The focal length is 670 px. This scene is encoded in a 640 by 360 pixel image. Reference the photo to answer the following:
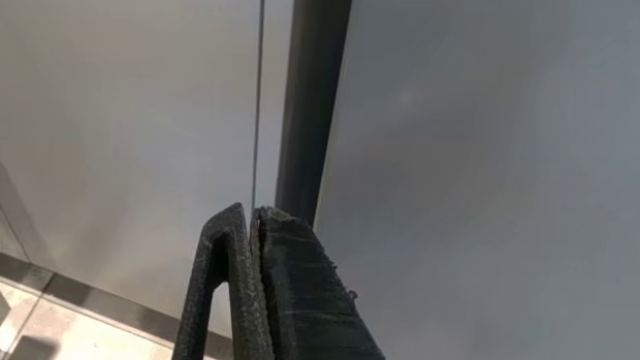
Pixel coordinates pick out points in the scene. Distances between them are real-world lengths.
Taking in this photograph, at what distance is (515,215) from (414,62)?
0.331 feet

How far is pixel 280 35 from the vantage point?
416 mm

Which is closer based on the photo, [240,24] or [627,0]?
[627,0]

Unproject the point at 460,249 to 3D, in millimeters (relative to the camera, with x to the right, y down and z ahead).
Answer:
(75, 39, 385)

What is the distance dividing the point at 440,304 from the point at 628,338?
0.102 metres

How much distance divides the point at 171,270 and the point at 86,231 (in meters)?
0.102

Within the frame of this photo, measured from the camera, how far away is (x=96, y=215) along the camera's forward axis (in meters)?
0.652

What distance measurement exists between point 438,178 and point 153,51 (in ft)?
0.718

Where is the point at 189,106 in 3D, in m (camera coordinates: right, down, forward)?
(-0.097, -0.053, 0.486)

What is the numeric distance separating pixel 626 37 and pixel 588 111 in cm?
3.7

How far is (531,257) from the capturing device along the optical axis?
0.370 m

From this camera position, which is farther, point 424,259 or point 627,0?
point 424,259

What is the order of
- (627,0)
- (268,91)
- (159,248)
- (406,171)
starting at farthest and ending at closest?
(159,248)
(268,91)
(406,171)
(627,0)

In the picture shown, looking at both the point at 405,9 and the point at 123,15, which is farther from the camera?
the point at 123,15

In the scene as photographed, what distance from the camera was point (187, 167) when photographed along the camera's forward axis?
545mm

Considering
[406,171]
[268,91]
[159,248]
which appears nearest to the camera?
[406,171]

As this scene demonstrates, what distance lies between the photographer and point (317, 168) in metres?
0.505

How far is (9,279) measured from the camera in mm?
898

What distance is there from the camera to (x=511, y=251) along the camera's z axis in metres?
0.372

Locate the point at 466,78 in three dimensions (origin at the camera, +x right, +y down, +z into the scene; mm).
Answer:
(58, -41, 298)

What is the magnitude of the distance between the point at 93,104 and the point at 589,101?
1.194 feet

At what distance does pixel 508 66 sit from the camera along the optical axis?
288 mm

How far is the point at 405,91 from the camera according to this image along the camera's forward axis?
313 millimetres
